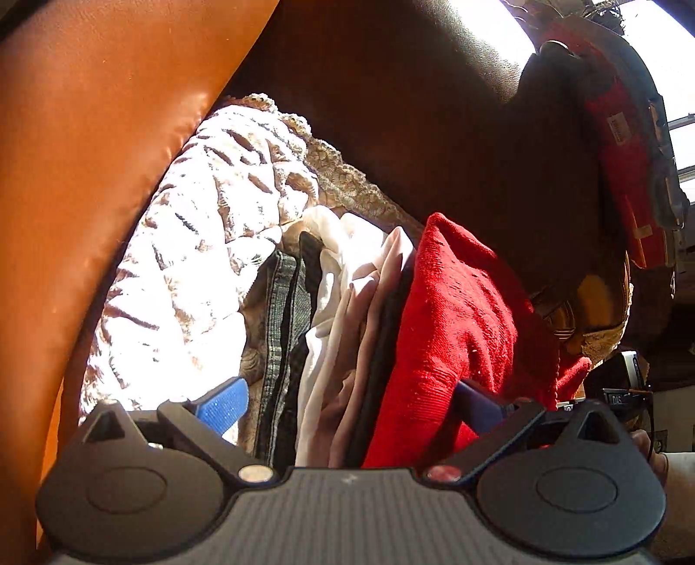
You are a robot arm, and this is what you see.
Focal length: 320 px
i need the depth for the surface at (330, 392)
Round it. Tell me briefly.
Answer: 18 cm, roughly.
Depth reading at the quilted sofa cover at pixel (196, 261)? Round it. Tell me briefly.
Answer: Depth: 16 cm.
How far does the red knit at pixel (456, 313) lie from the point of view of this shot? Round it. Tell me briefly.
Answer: 16 cm from the camera.
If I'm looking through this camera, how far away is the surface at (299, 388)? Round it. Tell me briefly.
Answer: Roughly 18 cm.
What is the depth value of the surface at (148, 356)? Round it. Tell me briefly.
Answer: Roughly 13 cm.
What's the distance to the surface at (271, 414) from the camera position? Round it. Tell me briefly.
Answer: Estimated at 17 cm.
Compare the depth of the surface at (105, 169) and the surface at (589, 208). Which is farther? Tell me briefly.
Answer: The surface at (589, 208) is more distant.
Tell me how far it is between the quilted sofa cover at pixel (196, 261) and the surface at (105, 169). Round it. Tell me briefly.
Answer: Straight line: 7 cm.
